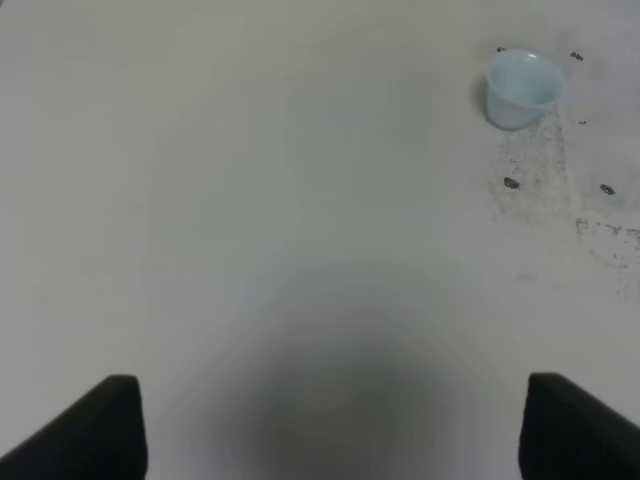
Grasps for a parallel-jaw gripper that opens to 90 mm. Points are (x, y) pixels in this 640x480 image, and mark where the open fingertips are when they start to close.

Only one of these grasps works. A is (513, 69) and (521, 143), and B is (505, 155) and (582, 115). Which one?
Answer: A

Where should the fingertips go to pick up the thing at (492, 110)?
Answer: [[464, 84], [563, 124]]

